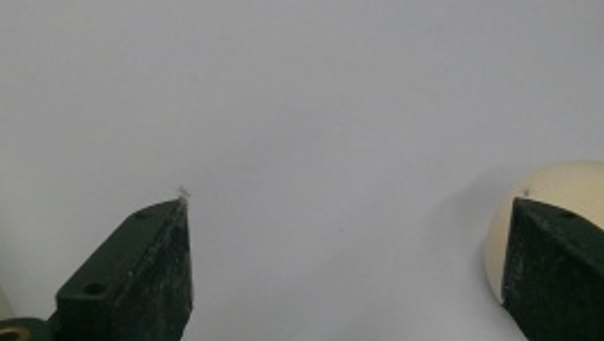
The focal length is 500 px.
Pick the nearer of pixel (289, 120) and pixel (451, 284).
pixel (451, 284)
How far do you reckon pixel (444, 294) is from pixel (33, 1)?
10.8 in
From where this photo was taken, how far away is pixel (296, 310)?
6.8 in
